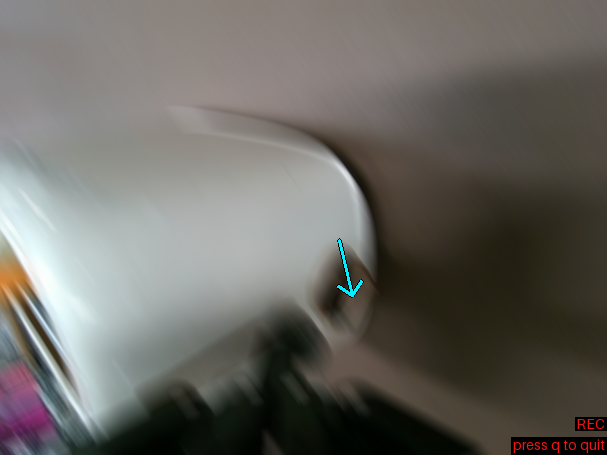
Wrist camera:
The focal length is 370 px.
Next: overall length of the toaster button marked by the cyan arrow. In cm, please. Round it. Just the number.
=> 4
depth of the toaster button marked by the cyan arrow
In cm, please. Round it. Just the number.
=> 19
